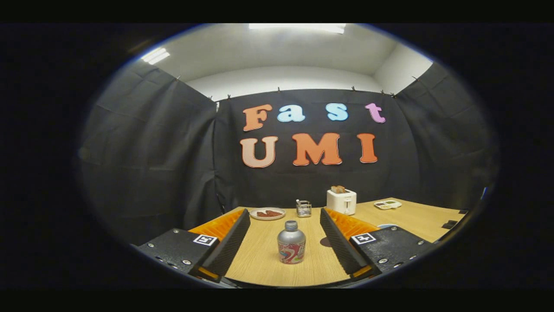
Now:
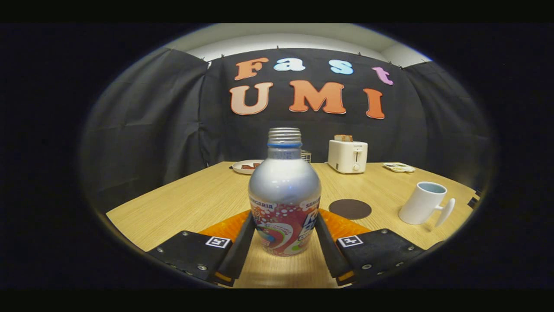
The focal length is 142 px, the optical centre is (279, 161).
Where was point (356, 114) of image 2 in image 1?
[351, 161]
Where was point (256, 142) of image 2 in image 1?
[266, 192]
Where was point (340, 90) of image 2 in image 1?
[336, 141]
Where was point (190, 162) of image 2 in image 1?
[208, 204]
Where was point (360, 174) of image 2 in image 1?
[350, 215]
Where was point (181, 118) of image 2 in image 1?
[198, 166]
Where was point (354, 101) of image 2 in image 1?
[349, 149]
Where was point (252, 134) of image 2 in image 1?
[262, 185]
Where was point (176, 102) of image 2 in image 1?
[193, 151]
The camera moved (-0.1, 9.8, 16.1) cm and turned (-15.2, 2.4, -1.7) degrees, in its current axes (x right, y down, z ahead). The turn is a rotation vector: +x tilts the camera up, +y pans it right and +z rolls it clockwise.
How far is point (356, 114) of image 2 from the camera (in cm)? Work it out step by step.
In image 1: (351, 161)
Lens distortion: too large to triangulate
Estimated depth ≈ 68.2 cm
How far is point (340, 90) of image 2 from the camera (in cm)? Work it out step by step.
In image 1: (336, 141)
Lens distortion: too large to triangulate
Estimated depth ≈ 66.5 cm
